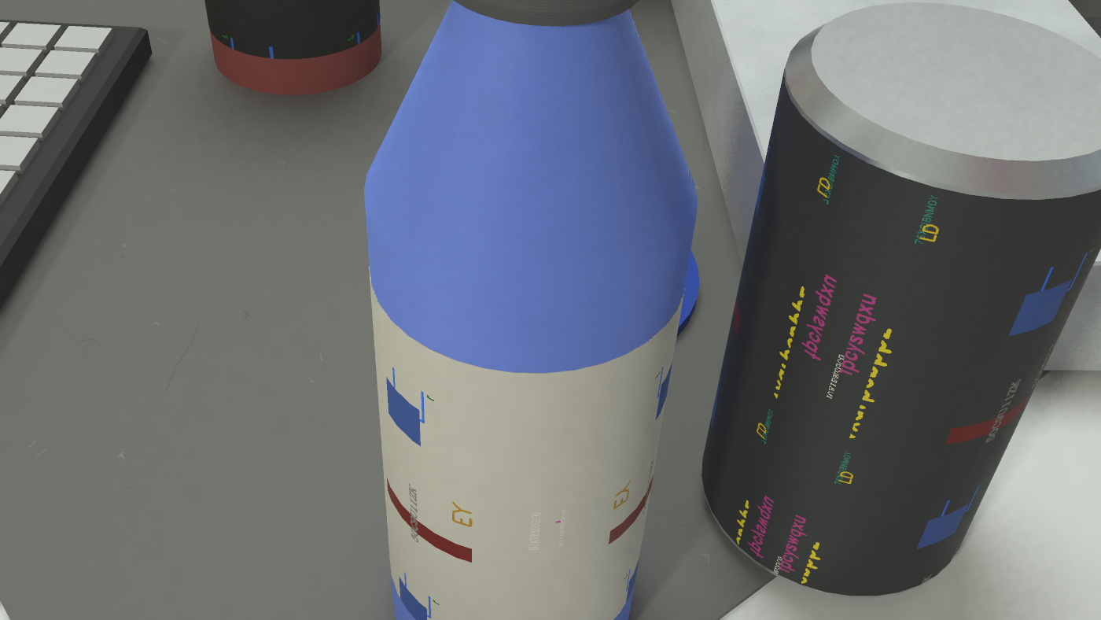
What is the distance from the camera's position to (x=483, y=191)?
162mm

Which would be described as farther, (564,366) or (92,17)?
(92,17)

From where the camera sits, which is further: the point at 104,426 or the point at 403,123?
the point at 104,426

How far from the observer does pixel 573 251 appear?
0.165 meters

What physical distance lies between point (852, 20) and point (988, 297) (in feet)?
0.203

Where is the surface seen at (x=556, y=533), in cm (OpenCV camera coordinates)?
(0.1, 4.1, 20.4)

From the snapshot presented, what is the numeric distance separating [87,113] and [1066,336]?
319 mm

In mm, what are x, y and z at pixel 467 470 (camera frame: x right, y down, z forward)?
(-14, 28, 194)

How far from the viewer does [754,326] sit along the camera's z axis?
0.772 ft

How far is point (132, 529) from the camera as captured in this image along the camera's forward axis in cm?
26.9

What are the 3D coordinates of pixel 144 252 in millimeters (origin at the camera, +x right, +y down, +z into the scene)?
(-126, -18, 348)

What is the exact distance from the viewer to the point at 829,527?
245mm

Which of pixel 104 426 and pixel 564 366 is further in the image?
pixel 104 426

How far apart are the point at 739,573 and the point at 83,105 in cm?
27.0

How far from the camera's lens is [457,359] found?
178 millimetres

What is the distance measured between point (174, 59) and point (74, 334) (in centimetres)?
15.9

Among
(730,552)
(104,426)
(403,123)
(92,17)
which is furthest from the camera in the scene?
(92,17)

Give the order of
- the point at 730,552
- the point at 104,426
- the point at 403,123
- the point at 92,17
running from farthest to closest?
the point at 92,17 → the point at 104,426 → the point at 730,552 → the point at 403,123

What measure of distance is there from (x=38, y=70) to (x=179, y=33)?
0.073m

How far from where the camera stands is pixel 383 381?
199 millimetres

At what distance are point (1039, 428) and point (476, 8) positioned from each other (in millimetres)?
228

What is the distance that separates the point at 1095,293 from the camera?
0.308 meters

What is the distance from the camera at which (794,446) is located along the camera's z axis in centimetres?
23.7
